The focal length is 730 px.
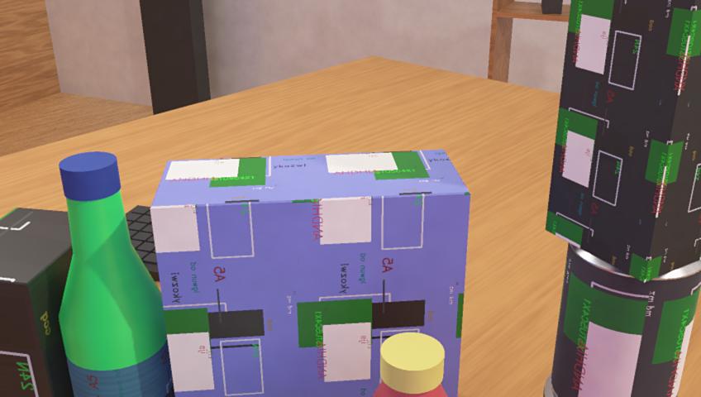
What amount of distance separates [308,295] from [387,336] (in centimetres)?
5.3

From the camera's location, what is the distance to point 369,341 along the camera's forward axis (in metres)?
0.42

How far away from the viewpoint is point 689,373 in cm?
59.4

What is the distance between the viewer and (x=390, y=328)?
0.42m

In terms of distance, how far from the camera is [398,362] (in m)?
0.34

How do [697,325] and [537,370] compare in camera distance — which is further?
[697,325]

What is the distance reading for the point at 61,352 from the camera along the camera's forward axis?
443mm

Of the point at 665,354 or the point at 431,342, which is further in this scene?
the point at 665,354

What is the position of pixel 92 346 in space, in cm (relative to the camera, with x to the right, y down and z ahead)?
(-14.5, 8.3, 41.2)

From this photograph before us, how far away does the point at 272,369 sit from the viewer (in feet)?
1.39

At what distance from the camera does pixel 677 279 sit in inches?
15.31

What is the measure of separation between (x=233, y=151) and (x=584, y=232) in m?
0.73

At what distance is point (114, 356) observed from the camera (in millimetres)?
416

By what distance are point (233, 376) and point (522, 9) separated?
4.916ft

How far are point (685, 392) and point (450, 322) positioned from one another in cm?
26.7

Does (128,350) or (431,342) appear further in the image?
(128,350)

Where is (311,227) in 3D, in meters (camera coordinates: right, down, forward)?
(-0.021, 0.015, 0.387)
